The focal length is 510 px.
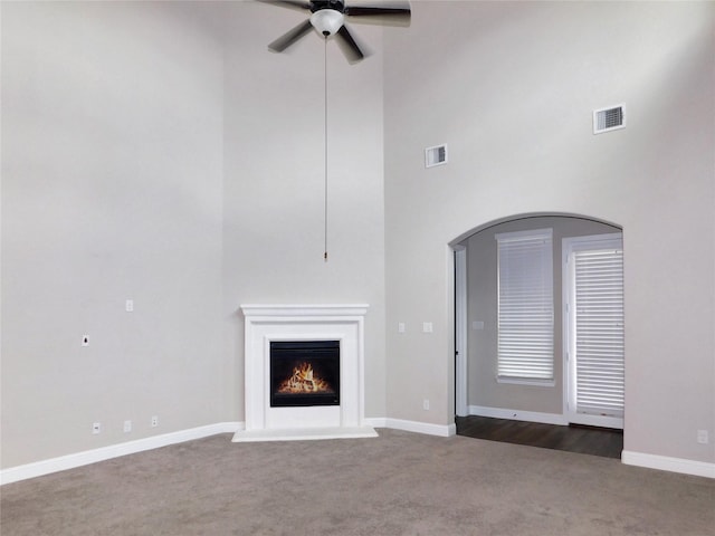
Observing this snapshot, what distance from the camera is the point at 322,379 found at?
642 cm

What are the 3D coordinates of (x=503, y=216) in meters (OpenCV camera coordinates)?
(1.63, -0.58, 5.73)

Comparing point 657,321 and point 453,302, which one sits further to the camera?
point 453,302

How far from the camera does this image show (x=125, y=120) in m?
5.43

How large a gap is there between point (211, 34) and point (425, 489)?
5.68 m

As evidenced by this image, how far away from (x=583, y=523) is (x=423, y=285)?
3255 mm

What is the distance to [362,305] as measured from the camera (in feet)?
21.0

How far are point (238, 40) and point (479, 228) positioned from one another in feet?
12.6

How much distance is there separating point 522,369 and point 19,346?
5917 mm

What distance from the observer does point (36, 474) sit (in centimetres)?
458

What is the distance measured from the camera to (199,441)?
19.0 ft

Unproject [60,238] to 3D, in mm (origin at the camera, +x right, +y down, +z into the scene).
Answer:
(-2817, -281, 4871)

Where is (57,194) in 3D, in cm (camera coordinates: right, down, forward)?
(-283, -69, 485)

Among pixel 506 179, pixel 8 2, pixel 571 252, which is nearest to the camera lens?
pixel 8 2

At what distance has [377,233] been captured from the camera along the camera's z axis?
6.63 meters

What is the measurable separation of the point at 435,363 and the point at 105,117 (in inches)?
178

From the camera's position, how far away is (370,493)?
4.12m

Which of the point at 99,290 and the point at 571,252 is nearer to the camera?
the point at 99,290

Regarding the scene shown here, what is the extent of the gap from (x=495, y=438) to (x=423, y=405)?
896mm

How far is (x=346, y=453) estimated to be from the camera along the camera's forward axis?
17.2ft

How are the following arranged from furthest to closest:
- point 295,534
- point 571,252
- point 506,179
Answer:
1. point 571,252
2. point 506,179
3. point 295,534

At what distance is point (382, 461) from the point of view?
4.98 meters

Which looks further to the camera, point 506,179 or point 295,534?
point 506,179
